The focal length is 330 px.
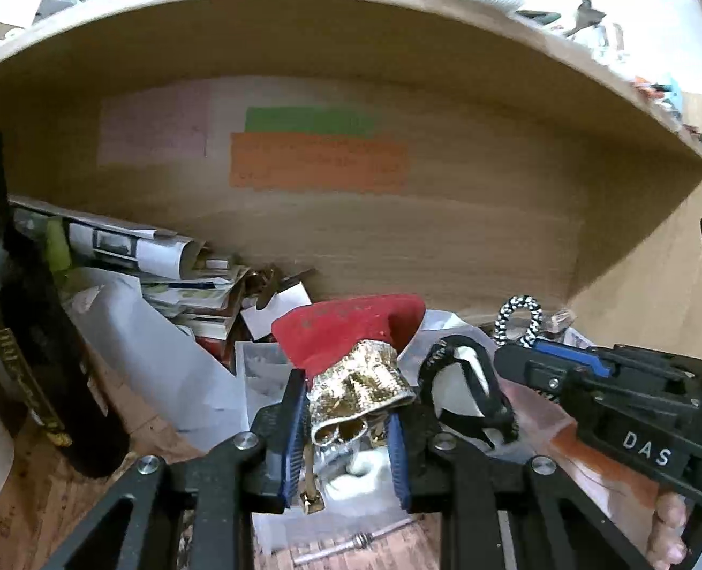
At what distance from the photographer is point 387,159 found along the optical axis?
1.160ft

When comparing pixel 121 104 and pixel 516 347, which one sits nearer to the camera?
pixel 516 347

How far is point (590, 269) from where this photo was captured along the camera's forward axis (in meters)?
0.419

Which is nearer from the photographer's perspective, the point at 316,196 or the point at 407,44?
the point at 407,44

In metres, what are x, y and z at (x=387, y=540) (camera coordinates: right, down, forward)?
(0.027, 0.184, 0.183)

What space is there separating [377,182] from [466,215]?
0.124 m

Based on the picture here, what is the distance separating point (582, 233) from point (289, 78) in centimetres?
47.7

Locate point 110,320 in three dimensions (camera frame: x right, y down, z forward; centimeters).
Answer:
(-19.6, 2.7, 21.4)

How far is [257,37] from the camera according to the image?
0.555ft

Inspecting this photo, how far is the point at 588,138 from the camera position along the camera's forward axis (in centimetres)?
35.6

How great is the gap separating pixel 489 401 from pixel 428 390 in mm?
54

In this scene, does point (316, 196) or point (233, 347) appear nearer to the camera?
point (233, 347)

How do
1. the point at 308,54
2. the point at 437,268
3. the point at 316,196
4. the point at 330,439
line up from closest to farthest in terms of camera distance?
the point at 330,439
the point at 308,54
the point at 316,196
the point at 437,268

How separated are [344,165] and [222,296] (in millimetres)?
194

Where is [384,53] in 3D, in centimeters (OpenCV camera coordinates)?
(2.6, -17.7, 20.5)

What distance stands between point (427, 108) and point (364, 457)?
353 millimetres

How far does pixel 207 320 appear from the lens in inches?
11.18

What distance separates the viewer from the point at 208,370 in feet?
0.919

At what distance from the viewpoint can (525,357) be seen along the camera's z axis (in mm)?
142

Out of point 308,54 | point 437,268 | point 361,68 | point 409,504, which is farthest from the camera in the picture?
point 437,268

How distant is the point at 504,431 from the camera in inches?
8.94

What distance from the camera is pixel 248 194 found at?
345 mm

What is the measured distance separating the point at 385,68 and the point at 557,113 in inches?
7.79
